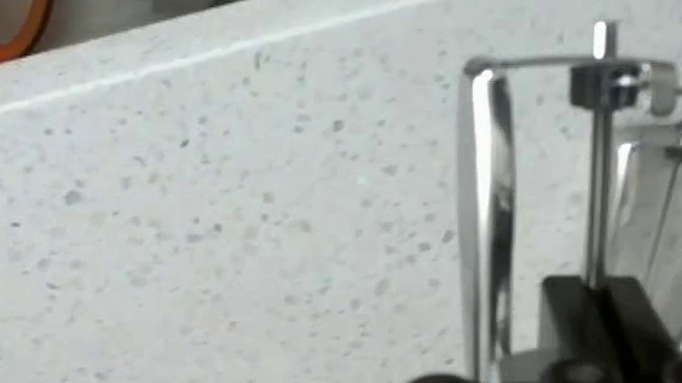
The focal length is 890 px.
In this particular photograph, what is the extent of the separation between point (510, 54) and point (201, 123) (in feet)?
0.292

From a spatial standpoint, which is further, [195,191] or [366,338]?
[366,338]

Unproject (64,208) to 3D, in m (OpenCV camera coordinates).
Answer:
(-0.079, 0.005, 0.264)

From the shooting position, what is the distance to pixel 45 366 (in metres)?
0.292

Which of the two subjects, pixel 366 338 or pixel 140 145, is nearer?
pixel 140 145

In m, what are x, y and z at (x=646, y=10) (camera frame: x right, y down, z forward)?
(0.086, -0.051, 0.246)

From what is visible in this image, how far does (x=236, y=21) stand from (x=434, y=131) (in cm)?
6.5

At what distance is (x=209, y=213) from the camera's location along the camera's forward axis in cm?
26.8

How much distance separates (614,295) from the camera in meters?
0.152

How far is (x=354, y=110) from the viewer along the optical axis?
25.5cm

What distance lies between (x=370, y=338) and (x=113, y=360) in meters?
0.084

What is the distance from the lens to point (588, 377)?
0.402 ft

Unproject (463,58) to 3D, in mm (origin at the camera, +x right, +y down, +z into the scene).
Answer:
(35, -37, 249)

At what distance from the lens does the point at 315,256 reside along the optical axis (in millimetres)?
279

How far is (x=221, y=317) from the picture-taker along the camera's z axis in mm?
288

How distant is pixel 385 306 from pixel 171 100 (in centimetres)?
9.6

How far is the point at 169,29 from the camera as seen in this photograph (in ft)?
0.879

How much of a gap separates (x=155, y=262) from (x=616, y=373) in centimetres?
17.9

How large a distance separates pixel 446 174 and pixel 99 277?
110 mm

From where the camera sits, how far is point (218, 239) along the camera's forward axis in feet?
0.896
